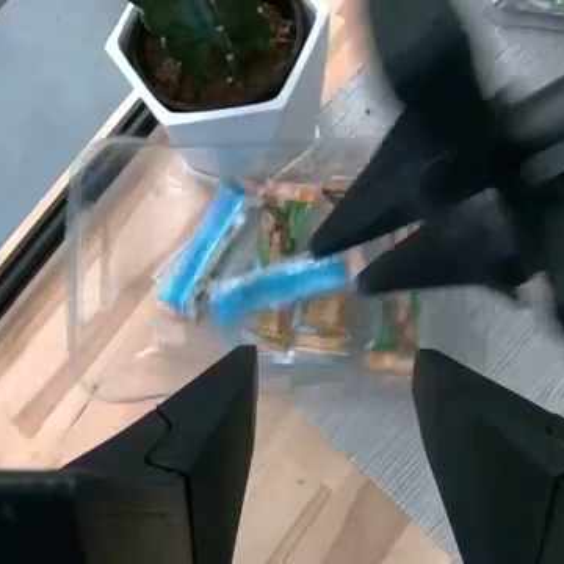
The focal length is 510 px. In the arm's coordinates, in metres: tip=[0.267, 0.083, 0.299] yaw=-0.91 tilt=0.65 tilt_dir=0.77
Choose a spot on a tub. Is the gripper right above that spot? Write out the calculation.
Tub: at (107, 268)
Where the gripper would land: (347, 425)
Offset right in the picture ≈ -0.213 m
Offset up in the picture ≈ 0.139 m
Picture right, in the arm's axes = (cos(yaw), sin(yaw)) = (cos(-0.91), sin(-0.91)) = (0.614, -0.790)
Picture up, in the arm's axes = (-sin(yaw), cos(yaw)) = (0.790, 0.614)
Move = offset right * picture right + offset up * picture up = -0.213 * (0.614, -0.790) + 0.139 * (0.790, 0.614) = (-0.021, 0.254) m
Target = tip + move = (0.267, 0.083) + (-0.021, 0.254) = (0.246, 0.337) m
Length of the move = sqrt((-0.021)^2 + 0.254^2) = 0.255 m
Lined up (within 0.02 m)? 0.255 >= 0.02, so no
